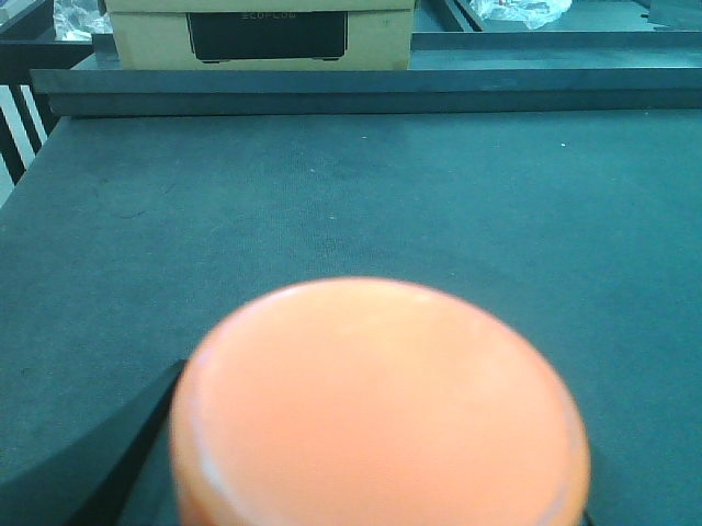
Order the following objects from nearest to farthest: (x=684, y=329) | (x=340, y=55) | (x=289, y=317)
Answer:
(x=289, y=317)
(x=684, y=329)
(x=340, y=55)

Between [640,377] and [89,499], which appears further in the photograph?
[640,377]

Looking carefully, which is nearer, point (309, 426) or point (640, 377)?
point (309, 426)

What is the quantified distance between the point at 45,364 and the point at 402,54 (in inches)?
27.17

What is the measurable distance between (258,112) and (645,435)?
0.700m

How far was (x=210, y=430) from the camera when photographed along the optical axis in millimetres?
83

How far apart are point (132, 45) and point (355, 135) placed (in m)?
0.367

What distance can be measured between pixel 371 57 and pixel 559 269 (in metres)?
0.471

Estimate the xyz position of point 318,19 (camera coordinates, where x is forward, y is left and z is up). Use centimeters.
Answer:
(84.7, 3.7, 34.6)

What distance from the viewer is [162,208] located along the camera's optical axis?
706 millimetres

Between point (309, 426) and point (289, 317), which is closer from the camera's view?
point (309, 426)

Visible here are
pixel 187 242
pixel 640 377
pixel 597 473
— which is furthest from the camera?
pixel 187 242

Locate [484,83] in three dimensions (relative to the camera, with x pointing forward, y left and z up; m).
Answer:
(0.903, -0.234, 0.261)

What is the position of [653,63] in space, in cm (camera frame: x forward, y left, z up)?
(112.2, -63.3, 36.6)

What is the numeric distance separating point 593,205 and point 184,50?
2.108 feet

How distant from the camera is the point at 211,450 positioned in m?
0.080

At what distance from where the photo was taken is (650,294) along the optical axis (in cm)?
61.1

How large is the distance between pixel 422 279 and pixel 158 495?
0.531 metres

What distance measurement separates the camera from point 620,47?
1171 millimetres

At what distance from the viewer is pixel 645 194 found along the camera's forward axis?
76.3 cm

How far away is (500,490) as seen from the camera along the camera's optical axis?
76mm

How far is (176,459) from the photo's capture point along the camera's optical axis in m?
0.082

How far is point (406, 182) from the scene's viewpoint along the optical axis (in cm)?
76.8
